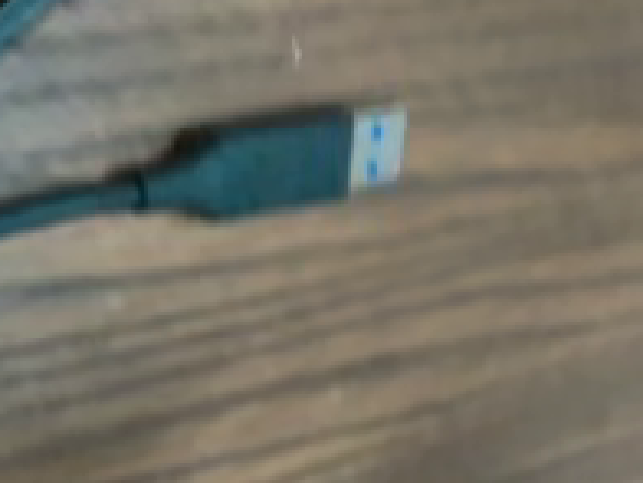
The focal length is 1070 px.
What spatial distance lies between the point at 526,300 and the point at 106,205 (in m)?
0.097

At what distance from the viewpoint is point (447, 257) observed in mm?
194

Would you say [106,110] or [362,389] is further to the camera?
[362,389]

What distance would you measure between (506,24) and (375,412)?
0.245ft

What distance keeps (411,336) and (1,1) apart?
9.2 cm

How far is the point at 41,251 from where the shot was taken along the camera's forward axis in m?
0.140

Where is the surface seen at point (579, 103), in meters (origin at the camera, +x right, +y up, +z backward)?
(0.051, 0.027, -0.216)

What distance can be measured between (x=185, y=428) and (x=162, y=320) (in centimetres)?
1.7

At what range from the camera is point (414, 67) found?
18.4 centimetres

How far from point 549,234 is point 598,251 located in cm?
1.8

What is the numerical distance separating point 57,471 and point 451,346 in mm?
81

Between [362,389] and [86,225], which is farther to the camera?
[362,389]

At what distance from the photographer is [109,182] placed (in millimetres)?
146

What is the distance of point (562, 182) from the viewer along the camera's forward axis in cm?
21.5

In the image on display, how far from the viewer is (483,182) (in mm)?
199

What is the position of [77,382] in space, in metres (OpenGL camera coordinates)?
(-0.034, -0.020, -0.146)

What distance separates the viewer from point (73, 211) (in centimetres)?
14.3

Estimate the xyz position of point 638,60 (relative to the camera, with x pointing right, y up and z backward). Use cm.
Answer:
(6.7, 3.8, -22.8)

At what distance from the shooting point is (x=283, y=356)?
0.170 m

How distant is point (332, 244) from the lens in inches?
6.89
